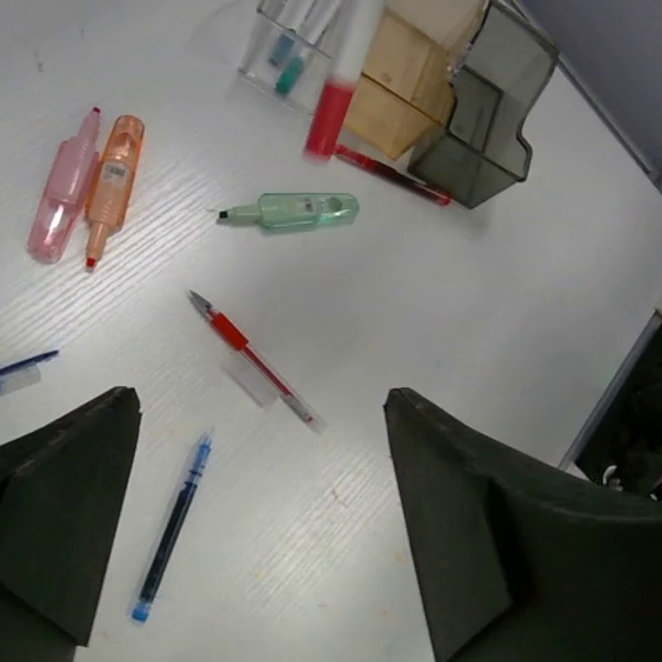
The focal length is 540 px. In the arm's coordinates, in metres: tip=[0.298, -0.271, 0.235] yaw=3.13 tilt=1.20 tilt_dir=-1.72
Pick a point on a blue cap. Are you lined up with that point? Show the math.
Blue cap: pixel (141, 613)
Going straight down, the gripper lands at: (161, 455)
Offset right in the picture ≈ -0.008 m
Offset up in the picture ≈ -0.093 m
Picture right, in the arm's axes = (cos(yaw), sin(yaw)) = (cos(3.13), sin(3.13)) = (-1.000, 0.012)
Picture up, in the arm's axes = (-sin(yaw), cos(yaw)) = (-0.012, -1.000)
Move = offset right * picture right + offset up * picture up = -0.008 * (-1.000, 0.012) + (-0.093) * (-0.012, -1.000) = (0.009, 0.093) m
New position = tip + move = (0.298, -0.271) + (0.009, 0.093) = (0.307, -0.178) m
Distance to move = sqrt(0.009^2 + 0.093^2) = 0.093 m
Lined up (within 0.02 m)? 0.093 >= 0.02, so no
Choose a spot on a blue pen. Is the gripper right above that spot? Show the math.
Blue pen: pixel (184, 502)
Going straight down, the gripper lands at: (161, 455)
Offset right in the picture ≈ 0.015 m
Offset up in the picture ≈ -0.030 m
Picture right, in the arm's axes = (cos(yaw), sin(yaw)) = (cos(3.13), sin(3.13)) = (-1.000, 0.012)
Picture up, in the arm's axes = (-sin(yaw), cos(yaw)) = (-0.012, -1.000)
Move = offset right * picture right + offset up * picture up = 0.015 * (-1.000, 0.012) + (-0.030) * (-0.012, -1.000) = (-0.015, 0.030) m
New position = tip + move = (0.298, -0.271) + (-0.015, 0.030) = (0.283, -0.241) m
Distance to move = sqrt((-0.015)^2 + 0.030^2) = 0.034 m
Lined up (within 0.02 m)? 0.034 >= 0.02, so no
